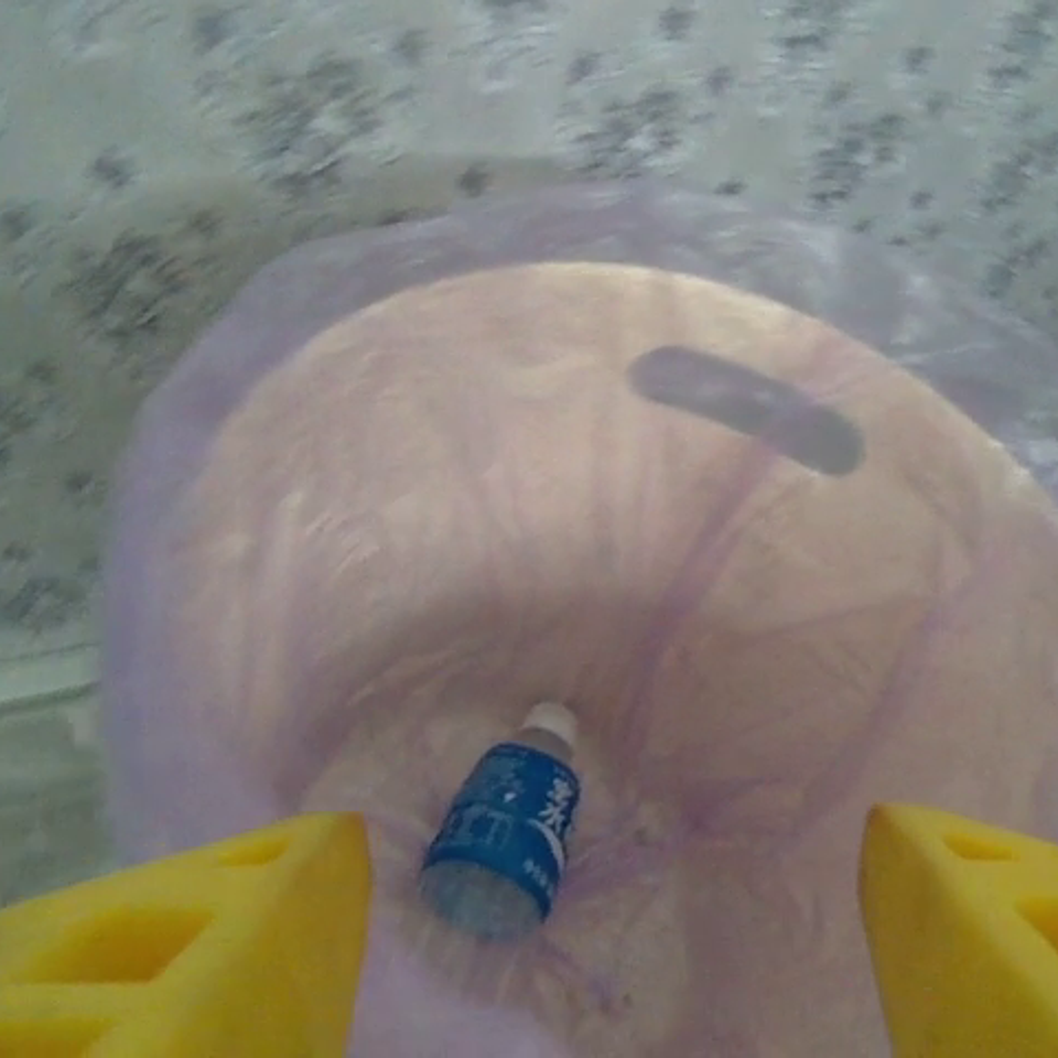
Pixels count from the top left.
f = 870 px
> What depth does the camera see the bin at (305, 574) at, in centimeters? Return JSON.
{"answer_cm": 26.5}
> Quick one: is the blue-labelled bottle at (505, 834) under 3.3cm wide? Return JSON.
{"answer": false}
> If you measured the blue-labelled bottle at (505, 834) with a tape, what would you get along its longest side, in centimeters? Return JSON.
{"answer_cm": 11.7}
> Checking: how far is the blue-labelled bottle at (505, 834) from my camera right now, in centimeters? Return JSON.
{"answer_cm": 39.5}
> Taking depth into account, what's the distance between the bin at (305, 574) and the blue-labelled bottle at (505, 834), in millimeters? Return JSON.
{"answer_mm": 187}
